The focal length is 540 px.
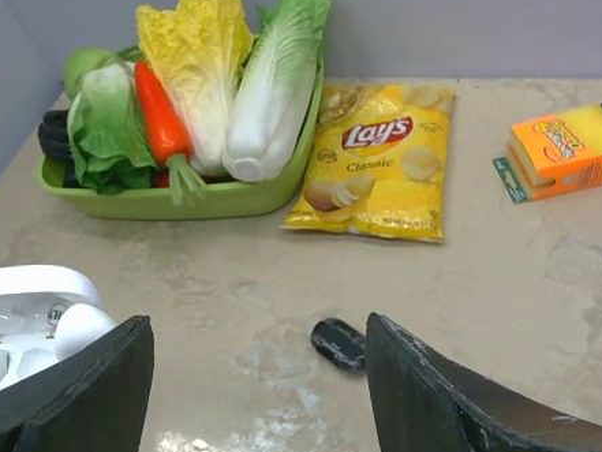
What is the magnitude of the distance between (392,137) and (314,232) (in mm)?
145

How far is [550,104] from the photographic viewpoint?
66.1 cm

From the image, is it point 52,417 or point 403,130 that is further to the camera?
point 403,130

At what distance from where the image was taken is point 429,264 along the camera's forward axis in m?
0.556

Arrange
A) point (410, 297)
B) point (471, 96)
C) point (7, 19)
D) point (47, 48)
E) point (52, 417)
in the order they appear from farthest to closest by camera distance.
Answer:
1. point (47, 48)
2. point (7, 19)
3. point (471, 96)
4. point (410, 297)
5. point (52, 417)

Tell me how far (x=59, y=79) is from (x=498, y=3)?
2.359ft

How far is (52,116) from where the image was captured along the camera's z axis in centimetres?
66.5

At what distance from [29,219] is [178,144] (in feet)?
1.001

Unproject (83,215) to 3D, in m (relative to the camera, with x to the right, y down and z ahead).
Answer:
(-0.292, -0.015, 0.706)

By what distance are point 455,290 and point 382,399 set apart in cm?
42.9

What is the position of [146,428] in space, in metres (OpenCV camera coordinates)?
(-0.150, 0.197, 0.501)

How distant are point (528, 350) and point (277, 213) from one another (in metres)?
0.303

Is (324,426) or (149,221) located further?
(149,221)

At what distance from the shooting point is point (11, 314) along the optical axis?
0.141 m

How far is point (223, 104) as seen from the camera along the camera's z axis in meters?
0.585

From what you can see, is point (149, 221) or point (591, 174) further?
point (149, 221)

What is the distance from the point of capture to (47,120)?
661mm

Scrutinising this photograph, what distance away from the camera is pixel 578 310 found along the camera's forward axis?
49.6 centimetres

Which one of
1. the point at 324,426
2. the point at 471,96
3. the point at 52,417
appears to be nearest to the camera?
the point at 52,417

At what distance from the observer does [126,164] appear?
0.566 m

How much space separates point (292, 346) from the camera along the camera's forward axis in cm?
52.8

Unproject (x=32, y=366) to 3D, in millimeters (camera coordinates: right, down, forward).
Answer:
(-73, 38, 139)

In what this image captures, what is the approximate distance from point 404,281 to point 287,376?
151 mm
